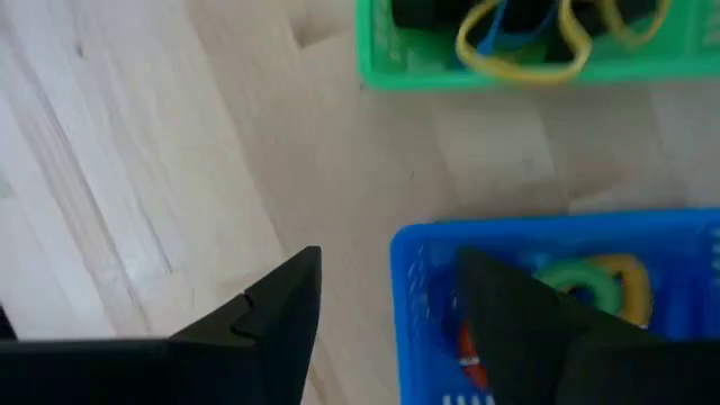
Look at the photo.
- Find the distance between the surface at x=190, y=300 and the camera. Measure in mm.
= 200
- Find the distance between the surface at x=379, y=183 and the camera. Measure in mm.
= 178
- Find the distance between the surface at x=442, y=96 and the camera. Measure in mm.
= 168
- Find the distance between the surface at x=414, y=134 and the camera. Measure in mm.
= 172
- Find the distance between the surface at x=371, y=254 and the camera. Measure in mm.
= 183
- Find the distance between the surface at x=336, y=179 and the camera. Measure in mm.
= 180
